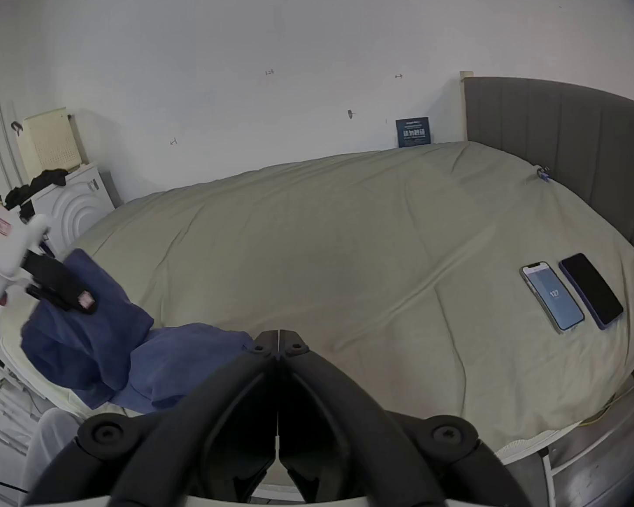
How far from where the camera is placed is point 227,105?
3.441 feet

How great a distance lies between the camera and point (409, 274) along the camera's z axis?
408 millimetres

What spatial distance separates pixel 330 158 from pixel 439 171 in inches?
20.13

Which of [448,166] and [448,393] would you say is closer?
[448,393]

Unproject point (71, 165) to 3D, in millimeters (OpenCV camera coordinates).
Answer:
(-1625, -553, 1017)

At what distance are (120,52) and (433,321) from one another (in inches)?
73.21

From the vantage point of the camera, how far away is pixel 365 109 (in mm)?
1061

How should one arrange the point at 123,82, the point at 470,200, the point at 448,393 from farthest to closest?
the point at 123,82 → the point at 470,200 → the point at 448,393

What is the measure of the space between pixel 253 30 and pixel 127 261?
1156 mm

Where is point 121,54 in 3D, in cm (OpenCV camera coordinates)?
(-110.6, -115.5, 79.9)

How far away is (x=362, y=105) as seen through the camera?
1.05 meters

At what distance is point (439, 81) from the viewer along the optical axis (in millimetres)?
945

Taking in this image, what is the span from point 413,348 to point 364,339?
6.8cm

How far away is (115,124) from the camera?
1060 mm

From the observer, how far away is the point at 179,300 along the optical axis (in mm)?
437

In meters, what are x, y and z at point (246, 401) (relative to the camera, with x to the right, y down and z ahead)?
(-0.020, 0.048, 0.068)

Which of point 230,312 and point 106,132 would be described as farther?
point 106,132

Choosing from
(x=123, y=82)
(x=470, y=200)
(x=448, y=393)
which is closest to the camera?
(x=448, y=393)

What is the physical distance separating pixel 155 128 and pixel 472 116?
66.32 inches

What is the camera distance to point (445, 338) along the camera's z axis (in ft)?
0.99

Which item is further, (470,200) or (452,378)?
(470,200)

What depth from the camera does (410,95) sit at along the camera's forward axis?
3.296ft

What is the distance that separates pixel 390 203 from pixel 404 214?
0.07m
